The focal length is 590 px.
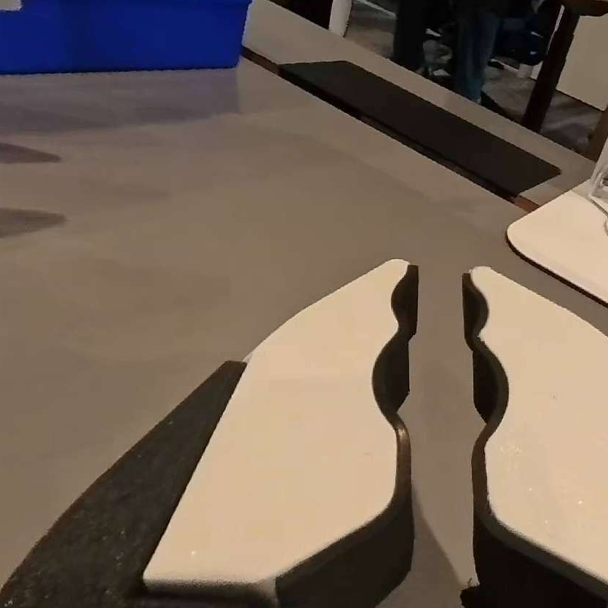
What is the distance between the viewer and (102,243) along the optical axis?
11.51 inches

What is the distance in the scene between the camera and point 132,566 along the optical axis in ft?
0.230

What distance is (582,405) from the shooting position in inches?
3.06

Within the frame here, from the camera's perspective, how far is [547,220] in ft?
1.255

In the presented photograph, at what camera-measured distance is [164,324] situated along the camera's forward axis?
0.253 meters

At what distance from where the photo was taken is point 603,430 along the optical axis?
0.073 metres
